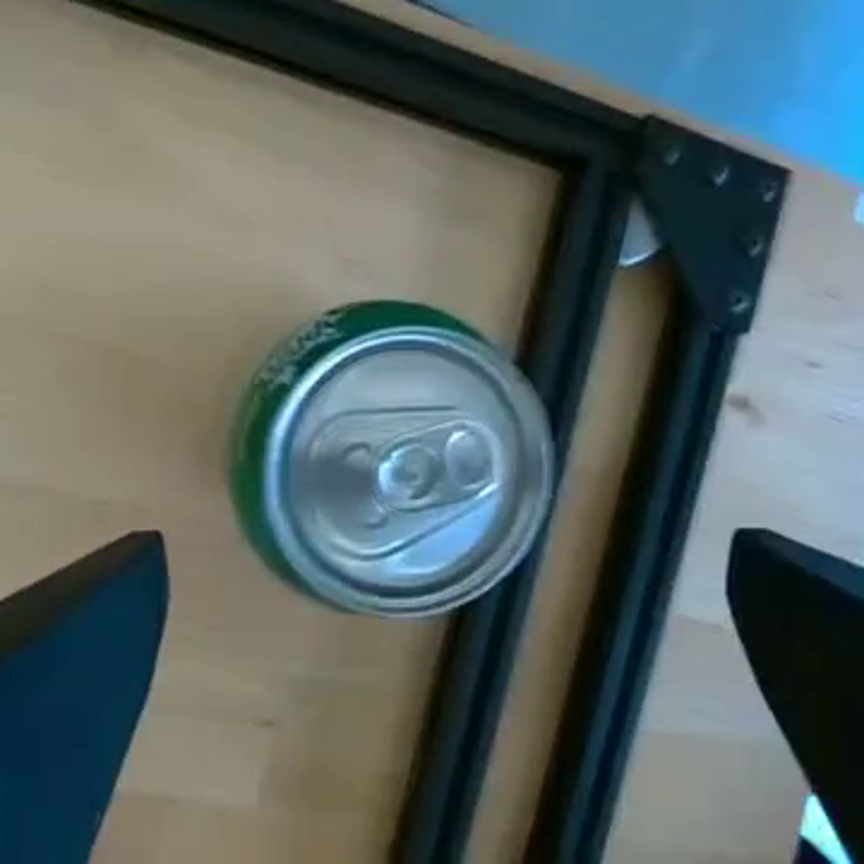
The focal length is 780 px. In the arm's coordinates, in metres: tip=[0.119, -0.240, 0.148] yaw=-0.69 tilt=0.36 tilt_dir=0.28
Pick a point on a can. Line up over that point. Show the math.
Can: at (392, 454)
Going straight down, the gripper lands at: (394, 517)
Error right in the image ≈ 0.000 m
Error up in the image ≈ 0.012 m
Image right, in the arm's axes = (cos(yaw), sin(yaw)) = (cos(-0.69), sin(-0.69)) = (0.771, -0.637)
Image up, in the arm's axes = (-sin(yaw), cos(yaw)) = (0.637, 0.771)
Move = error right * image right + error up * image up = 0.000 * (0.771, -0.637) + 0.012 * (0.637, 0.771) = (0.008, 0.009) m
Goal = tip + move = (0.119, -0.240) + (0.008, 0.009) = (0.127, -0.231) m
Length of the move = sqrt(0.008^2 + 0.009^2) = 0.012 m
Lined up to begin with (within 0.02 m)? 0.012 < 0.02, so yes
